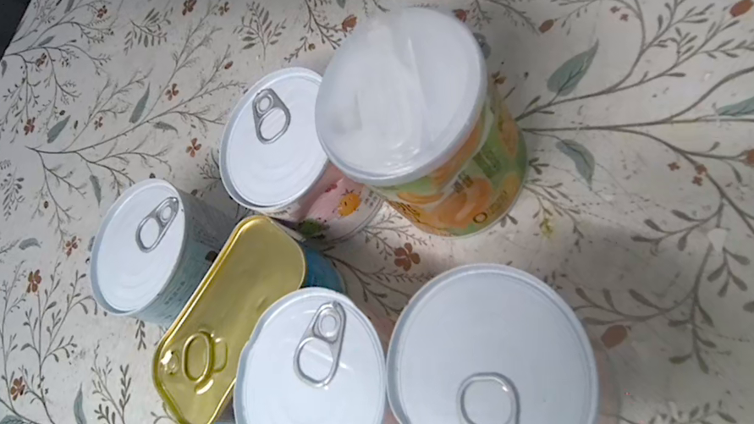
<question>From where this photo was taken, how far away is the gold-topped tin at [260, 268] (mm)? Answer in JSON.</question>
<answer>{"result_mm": 289}</answer>
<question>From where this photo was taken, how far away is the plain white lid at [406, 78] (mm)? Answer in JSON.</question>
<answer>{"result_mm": 234}</answer>
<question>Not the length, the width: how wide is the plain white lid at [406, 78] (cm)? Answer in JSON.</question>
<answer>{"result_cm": 7.4}</answer>
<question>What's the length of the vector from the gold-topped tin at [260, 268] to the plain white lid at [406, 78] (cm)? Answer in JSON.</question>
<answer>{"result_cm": 11.9}</answer>
